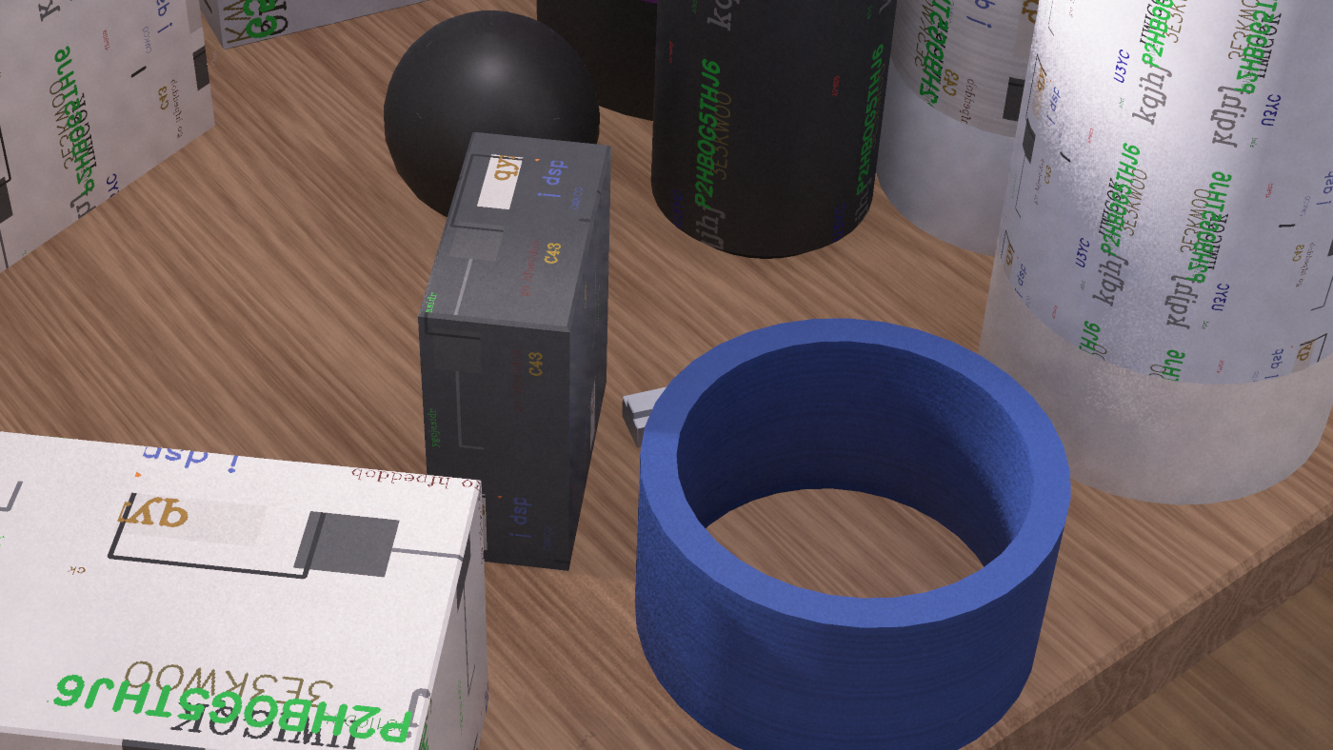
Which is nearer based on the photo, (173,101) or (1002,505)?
(1002,505)

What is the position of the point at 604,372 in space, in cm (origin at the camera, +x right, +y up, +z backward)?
(-1.5, 0.1, -55.4)

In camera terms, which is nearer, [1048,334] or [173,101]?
[1048,334]

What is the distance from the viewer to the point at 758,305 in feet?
1.93

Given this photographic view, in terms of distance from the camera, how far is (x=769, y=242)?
589 millimetres

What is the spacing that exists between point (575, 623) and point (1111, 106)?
0.536ft

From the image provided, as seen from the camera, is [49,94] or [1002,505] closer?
[1002,505]

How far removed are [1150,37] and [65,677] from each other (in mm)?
246

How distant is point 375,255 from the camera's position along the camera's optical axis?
1.956 ft

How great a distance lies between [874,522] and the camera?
532 millimetres

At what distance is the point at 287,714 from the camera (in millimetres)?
398

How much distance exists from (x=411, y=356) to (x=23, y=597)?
0.553 feet

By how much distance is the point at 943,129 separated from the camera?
58.6cm

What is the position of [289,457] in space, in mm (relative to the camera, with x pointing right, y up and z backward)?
(-90, -20, -541)

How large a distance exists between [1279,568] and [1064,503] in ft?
0.31

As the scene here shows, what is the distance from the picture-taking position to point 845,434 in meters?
0.53

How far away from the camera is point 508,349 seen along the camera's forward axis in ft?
1.55
